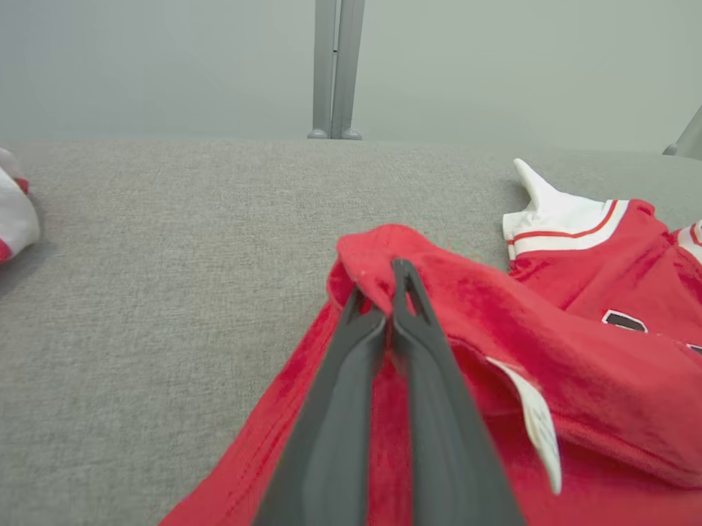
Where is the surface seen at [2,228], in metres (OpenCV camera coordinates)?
(-0.169, -0.017, 0.177)

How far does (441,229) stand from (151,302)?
7.25 inches

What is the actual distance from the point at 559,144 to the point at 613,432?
2.881 feet

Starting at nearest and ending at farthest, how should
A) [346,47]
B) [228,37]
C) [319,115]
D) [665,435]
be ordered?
[665,435] < [228,37] < [346,47] < [319,115]

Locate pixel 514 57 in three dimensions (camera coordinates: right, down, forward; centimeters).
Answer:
(31.6, -40.0, 65.2)

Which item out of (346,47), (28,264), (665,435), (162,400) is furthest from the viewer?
(346,47)

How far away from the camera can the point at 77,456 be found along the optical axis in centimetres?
13.8

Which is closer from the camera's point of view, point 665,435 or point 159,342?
point 665,435

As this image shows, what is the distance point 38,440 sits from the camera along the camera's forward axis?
5.51 inches

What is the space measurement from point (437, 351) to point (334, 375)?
0.021 m

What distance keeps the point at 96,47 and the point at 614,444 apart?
718 mm

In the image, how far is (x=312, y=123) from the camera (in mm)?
668

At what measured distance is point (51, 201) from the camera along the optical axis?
24.1 cm

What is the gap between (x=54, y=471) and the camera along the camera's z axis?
13.3cm

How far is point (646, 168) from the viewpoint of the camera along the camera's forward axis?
413 mm

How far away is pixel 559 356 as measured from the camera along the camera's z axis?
0.120 metres

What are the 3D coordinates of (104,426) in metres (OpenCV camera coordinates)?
(-0.097, 0.064, 0.146)

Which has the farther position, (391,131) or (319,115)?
(391,131)

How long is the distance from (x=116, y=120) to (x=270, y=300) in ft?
1.896

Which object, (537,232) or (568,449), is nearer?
(568,449)

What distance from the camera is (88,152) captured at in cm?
29.8

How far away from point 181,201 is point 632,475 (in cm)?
28.9

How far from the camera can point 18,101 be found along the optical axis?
1.763 ft
